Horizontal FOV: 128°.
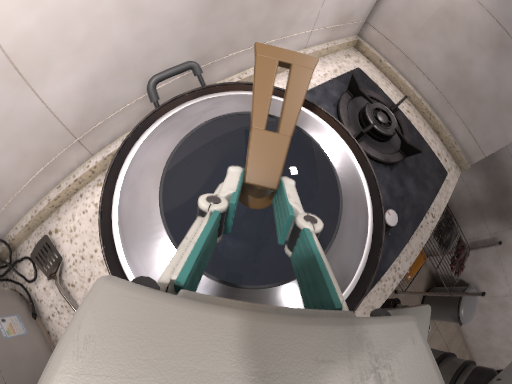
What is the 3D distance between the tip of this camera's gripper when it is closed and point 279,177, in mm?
21

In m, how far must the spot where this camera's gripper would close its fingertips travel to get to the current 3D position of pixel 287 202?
0.033

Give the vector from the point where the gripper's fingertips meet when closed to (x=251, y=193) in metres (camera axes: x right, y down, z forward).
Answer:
(-0.006, -0.001, 0.015)

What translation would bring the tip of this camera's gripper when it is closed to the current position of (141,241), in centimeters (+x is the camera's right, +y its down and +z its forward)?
(-11.1, 4.4, 2.3)

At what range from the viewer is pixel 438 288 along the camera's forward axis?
1.140 meters

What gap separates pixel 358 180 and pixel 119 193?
0.929ft

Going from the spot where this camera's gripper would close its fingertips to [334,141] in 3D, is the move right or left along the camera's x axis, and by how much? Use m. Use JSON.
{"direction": "right", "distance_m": 0.093}

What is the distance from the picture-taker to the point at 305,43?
491mm

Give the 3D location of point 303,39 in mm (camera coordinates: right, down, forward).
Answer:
(117, -376, 470)

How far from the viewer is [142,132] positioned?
0.270 metres

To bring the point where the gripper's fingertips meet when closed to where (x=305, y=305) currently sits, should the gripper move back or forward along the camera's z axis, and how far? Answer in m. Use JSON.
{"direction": "back", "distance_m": 0.074}

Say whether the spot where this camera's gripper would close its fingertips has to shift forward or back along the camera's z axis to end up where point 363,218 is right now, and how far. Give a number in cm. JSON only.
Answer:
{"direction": "forward", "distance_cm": 6.8}

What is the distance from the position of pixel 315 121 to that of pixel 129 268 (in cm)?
27.7

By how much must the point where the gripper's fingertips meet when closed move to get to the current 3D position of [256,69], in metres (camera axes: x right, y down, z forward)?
(-0.002, -0.113, 0.015)

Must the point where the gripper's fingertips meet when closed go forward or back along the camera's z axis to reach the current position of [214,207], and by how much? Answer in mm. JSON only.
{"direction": "back", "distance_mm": 53}

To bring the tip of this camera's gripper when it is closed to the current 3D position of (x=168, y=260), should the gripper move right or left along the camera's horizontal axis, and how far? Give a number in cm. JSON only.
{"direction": "left", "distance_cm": 8.0}

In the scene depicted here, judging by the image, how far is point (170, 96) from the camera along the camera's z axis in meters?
0.378

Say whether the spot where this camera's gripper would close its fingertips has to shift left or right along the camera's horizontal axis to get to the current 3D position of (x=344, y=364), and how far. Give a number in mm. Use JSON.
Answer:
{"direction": "right", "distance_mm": 18}

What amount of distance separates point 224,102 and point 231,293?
8.08 inches

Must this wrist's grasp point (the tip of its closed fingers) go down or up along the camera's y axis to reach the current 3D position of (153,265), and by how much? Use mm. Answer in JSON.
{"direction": "down", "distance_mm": 66}
